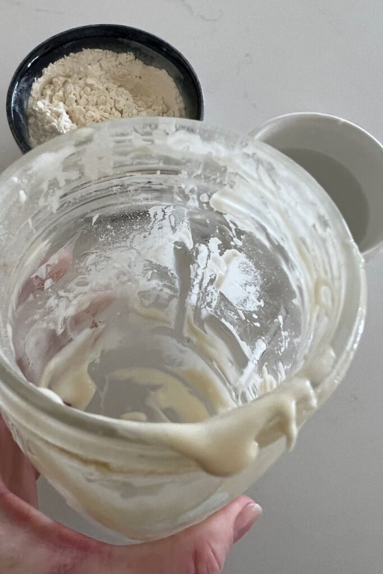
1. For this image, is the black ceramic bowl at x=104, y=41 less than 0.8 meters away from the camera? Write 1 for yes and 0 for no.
1
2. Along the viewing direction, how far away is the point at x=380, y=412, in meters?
0.474 meters
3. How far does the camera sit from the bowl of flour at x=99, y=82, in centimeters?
53.1 centimeters
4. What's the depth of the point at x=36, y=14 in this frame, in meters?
0.552 meters
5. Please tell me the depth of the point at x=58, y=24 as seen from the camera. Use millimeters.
552 millimeters
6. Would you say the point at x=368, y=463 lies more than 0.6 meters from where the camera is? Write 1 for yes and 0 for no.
0
